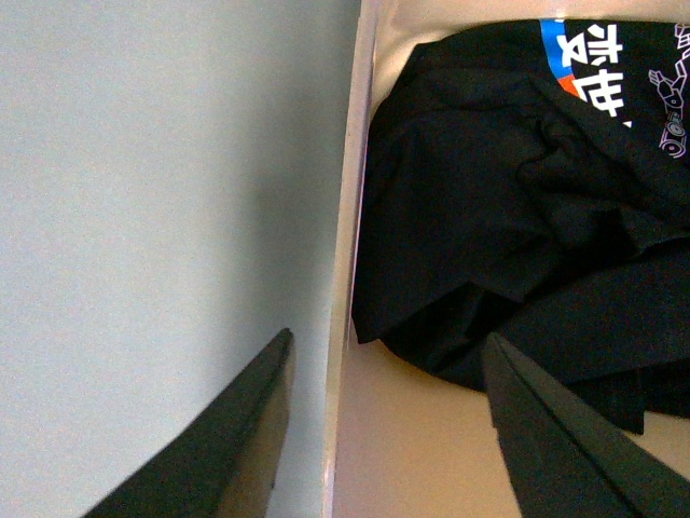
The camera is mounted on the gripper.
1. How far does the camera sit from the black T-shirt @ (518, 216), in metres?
0.255
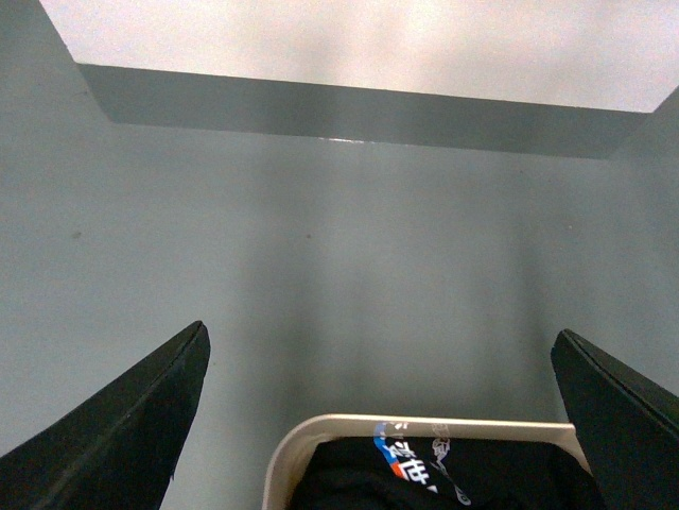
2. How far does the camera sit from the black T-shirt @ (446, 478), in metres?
0.443
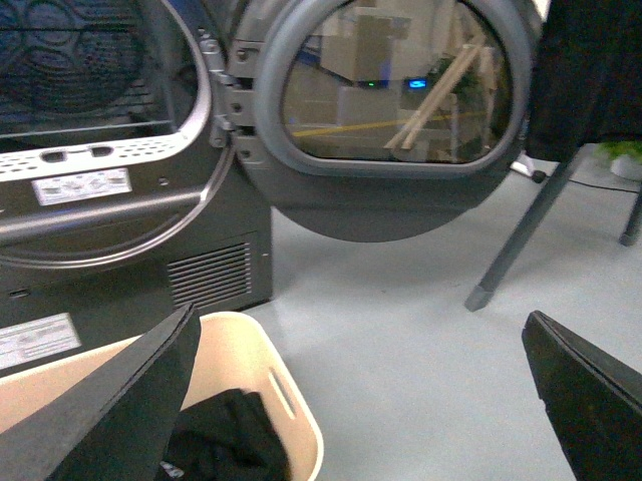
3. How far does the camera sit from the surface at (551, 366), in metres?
0.089
